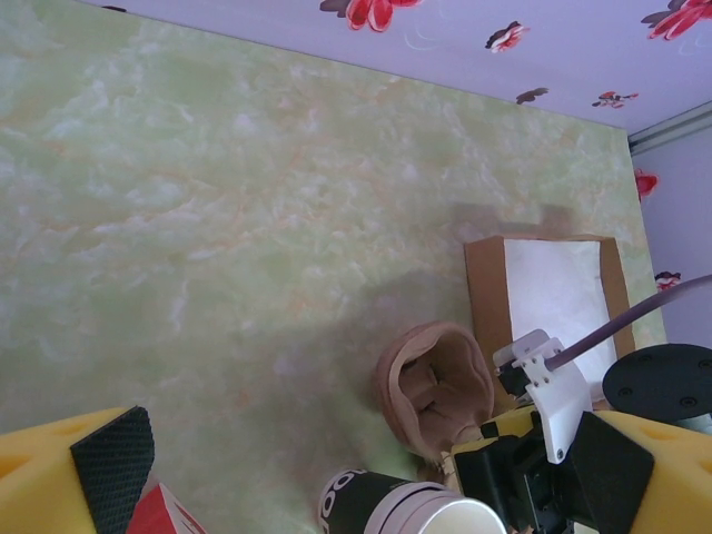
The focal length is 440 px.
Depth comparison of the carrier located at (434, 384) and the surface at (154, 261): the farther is the carrier located at (434, 384).
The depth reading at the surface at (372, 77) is 0.480 meters.
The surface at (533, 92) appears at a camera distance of 0.573 meters.
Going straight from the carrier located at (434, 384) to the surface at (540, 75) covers 0.394 meters.
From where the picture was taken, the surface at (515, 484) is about 0.289 meters away.
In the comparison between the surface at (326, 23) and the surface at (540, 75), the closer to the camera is the surface at (326, 23).
